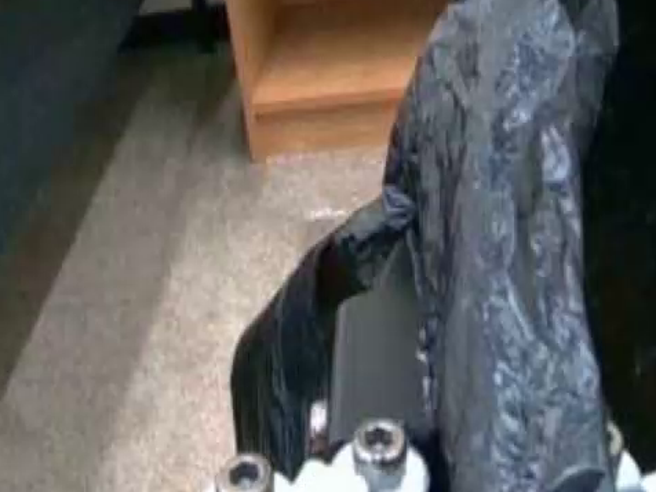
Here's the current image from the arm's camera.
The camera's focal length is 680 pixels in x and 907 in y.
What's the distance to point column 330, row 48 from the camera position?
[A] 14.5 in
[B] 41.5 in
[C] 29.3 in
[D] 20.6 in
B
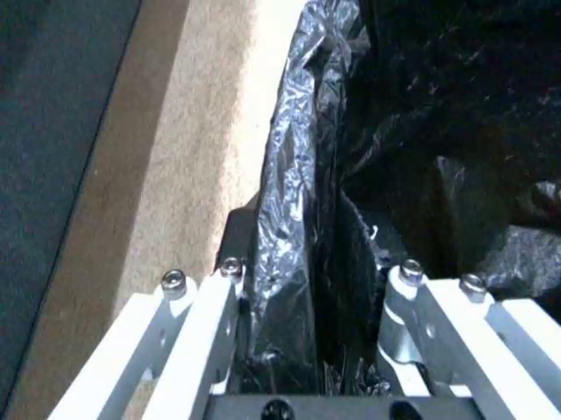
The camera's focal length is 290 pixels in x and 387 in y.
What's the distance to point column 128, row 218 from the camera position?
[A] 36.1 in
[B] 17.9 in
B
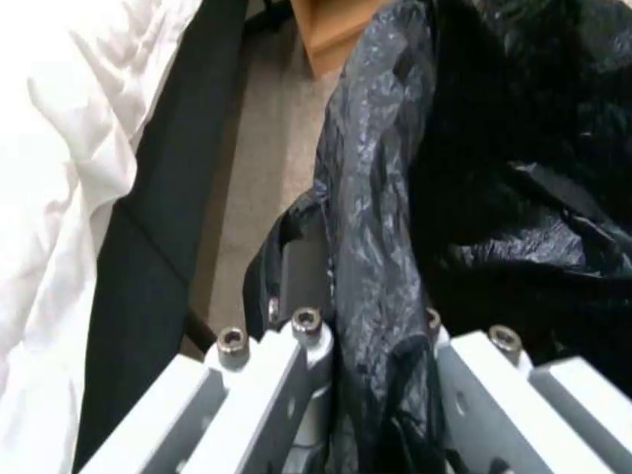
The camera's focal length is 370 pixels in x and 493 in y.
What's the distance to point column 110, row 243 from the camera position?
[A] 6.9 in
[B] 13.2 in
B
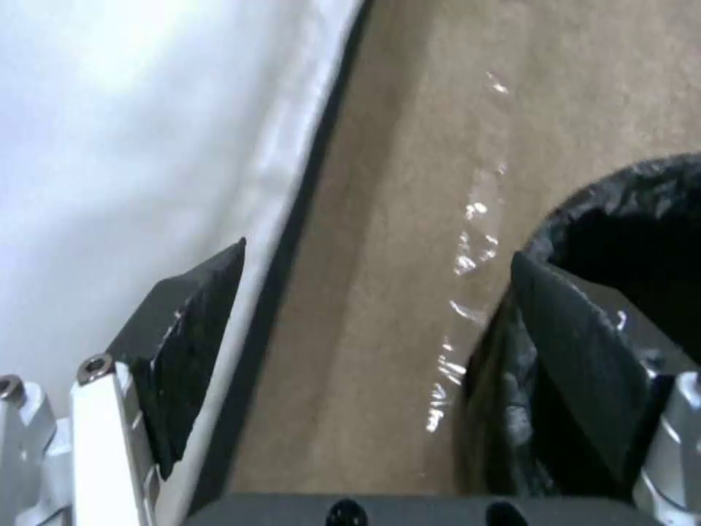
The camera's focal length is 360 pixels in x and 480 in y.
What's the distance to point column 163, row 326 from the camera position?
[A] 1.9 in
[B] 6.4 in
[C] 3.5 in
C
